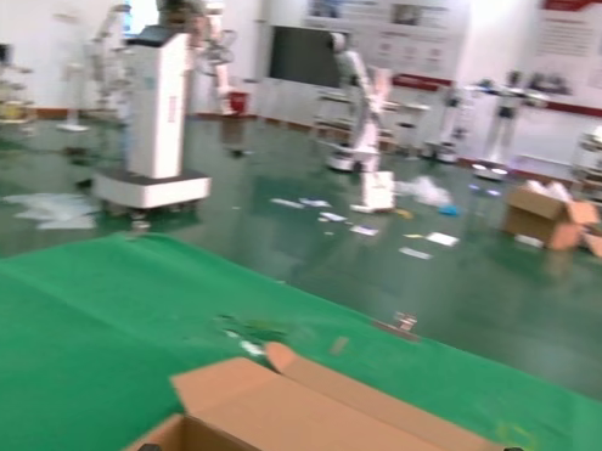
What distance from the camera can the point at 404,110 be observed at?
20.297ft

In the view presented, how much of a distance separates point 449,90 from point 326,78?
5.014ft

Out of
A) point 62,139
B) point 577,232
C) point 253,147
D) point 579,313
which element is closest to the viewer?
point 579,313

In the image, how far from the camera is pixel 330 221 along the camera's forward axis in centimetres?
366.4

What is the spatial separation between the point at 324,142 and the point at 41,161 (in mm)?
3362

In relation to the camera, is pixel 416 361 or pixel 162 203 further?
pixel 162 203

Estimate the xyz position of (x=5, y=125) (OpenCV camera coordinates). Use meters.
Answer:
(-3.167, -1.067, 5.143)

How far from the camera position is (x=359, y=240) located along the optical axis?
3.385m

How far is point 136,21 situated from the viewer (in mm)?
5434

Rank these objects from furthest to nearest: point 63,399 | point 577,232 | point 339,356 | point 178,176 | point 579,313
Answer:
point 577,232 → point 178,176 → point 579,313 → point 339,356 → point 63,399

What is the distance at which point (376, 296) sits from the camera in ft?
8.517

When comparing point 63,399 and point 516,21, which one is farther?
point 516,21

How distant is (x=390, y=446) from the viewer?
448 millimetres

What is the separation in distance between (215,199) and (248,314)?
3.143 meters

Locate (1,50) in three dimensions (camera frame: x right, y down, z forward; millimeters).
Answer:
(-3035, -1775, 4911)

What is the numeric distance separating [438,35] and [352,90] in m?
1.773

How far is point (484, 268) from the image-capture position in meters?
3.225

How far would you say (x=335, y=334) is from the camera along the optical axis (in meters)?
0.667

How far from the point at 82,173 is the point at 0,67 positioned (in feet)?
6.348

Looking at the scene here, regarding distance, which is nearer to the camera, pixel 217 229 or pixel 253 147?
pixel 217 229

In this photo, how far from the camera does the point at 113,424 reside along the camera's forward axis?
0.437 metres

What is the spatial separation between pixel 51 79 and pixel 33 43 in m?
0.385

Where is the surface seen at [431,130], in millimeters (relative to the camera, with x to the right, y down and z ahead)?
(1649, -1199, 6110)
